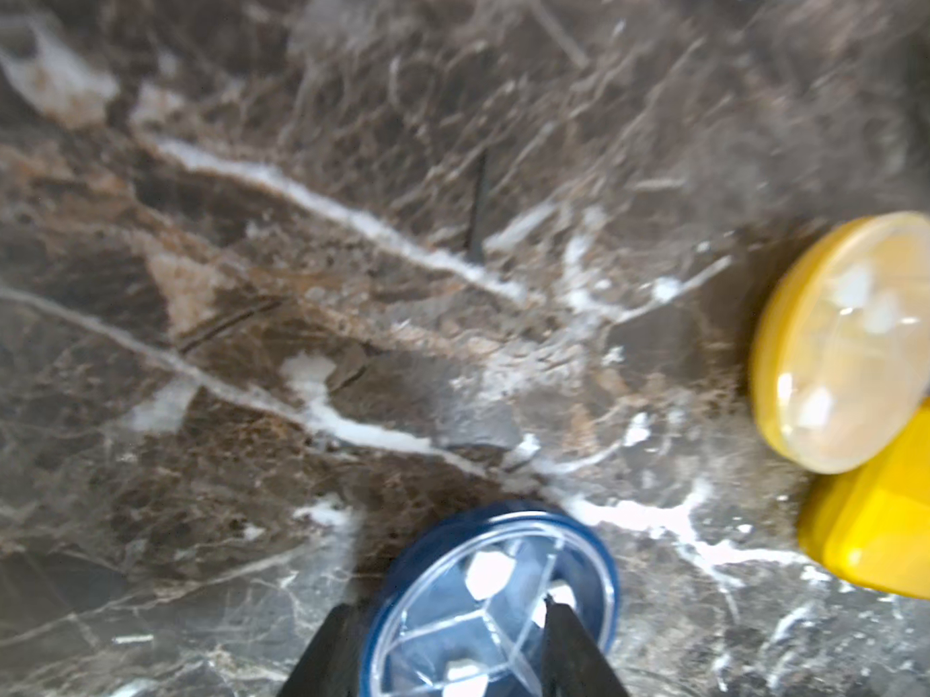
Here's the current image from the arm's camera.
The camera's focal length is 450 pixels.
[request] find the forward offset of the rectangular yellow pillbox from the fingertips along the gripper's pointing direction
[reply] I'd say 6.1 centimetres.
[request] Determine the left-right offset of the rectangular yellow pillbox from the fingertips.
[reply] That's 16.4 centimetres to the right.
